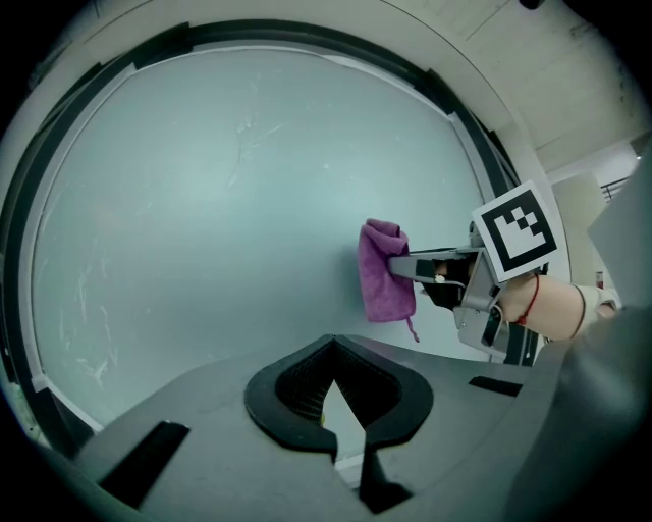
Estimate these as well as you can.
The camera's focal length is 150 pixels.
Does the cloth lie beyond 160 mm of the camera? If something is missing from the image, reply "skip".
Yes
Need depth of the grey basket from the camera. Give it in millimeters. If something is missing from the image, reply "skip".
skip
